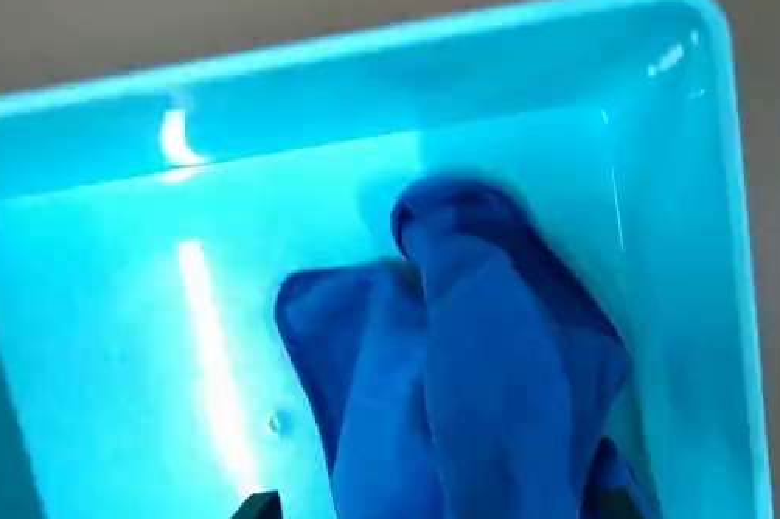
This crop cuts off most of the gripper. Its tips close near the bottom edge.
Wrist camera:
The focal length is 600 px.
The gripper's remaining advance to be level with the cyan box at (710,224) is 0.9 centimeters.
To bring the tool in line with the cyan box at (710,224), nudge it right.
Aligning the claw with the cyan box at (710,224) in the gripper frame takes 6.9 centimeters to the right and 7.1 centimeters up.
